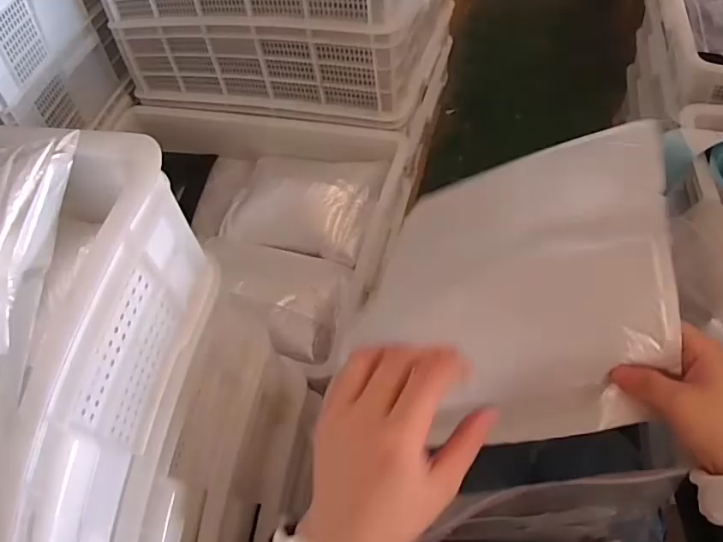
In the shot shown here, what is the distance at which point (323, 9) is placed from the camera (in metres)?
0.697

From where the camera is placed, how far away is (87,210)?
11.50 inches

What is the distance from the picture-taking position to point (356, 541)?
9.78 inches

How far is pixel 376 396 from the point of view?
0.866ft

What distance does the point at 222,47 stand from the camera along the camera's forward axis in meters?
0.824

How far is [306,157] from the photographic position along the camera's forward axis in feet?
2.886

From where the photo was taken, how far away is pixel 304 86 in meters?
0.840

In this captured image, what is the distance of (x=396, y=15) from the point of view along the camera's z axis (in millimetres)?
697

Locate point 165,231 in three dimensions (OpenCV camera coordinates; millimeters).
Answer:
(-114, -20, 287)

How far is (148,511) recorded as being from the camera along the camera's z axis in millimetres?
273

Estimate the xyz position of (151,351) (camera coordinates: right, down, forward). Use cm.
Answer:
(-13.0, 4.8, 29.8)

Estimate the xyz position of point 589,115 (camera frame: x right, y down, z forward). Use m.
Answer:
(0.589, -0.416, 1.257)
